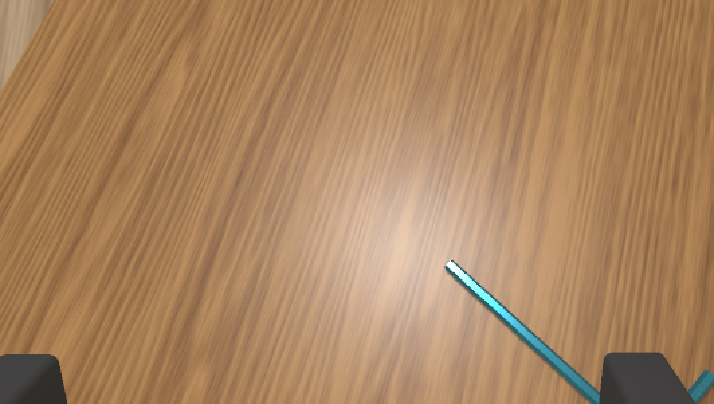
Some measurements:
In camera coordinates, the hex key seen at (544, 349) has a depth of 0.16 m.
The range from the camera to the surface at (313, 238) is 0.19 m.
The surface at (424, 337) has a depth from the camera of 0.17 m.
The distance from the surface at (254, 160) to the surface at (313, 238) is 0.03 m.
